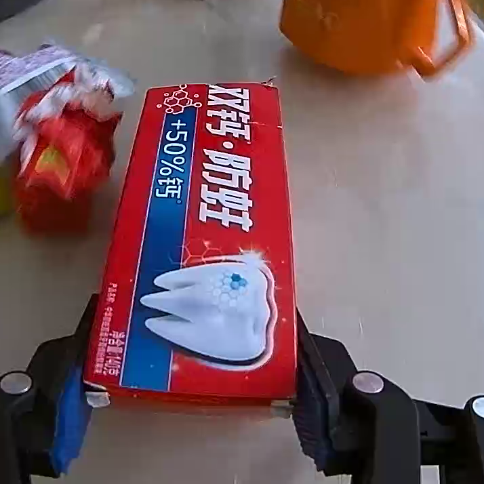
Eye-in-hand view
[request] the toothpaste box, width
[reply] 0.05 meters.
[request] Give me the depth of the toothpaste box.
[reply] 0.11 meters.
